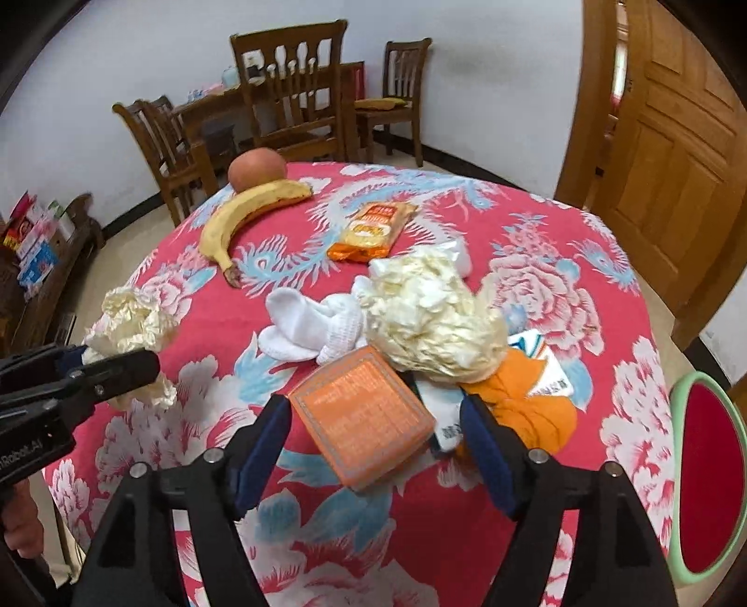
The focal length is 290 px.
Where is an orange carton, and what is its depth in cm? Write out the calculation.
Location: (362, 416)
Endpoints: (317, 446), (405, 384)
Span in pixels = √((405 - 317)² + (446 - 384)²) = 108 px
Actual span ≈ 4.3 cm
Distance from the camera = focal length × actual span / span in pixels = 290 × 4.3 / 108 = 11.5 cm
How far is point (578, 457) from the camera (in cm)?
12.6
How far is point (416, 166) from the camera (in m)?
1.699
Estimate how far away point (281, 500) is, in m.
0.125
